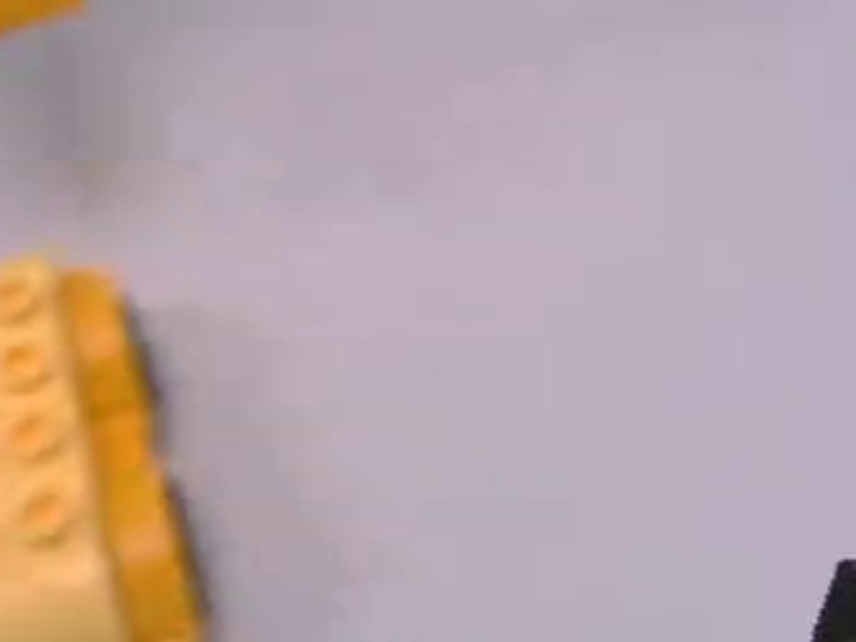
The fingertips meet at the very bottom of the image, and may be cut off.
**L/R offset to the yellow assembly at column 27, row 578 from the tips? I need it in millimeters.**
Left by 53 mm

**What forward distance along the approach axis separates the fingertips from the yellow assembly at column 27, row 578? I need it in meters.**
0.058 m

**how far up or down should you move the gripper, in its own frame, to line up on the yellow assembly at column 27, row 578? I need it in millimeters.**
Down by 50 mm

